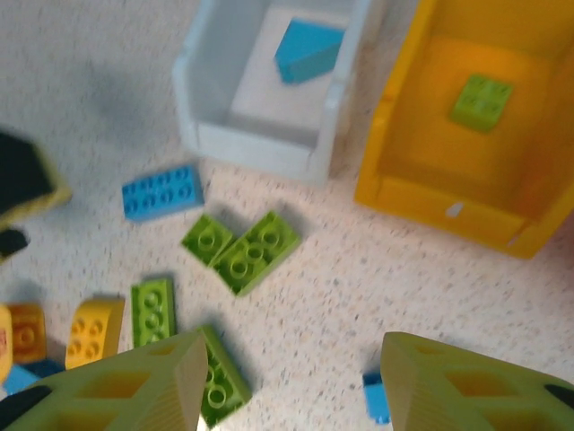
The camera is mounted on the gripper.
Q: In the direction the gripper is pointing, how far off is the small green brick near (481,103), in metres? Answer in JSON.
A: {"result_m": 0.20}
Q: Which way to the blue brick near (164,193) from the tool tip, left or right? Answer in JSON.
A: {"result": "left"}
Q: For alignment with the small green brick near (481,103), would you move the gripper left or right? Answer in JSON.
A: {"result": "right"}
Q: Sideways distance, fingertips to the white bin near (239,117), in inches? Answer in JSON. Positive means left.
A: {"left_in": 2}
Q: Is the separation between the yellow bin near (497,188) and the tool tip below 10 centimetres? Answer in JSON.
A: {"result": false}
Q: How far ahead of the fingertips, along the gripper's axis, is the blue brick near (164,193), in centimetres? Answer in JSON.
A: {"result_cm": 20}
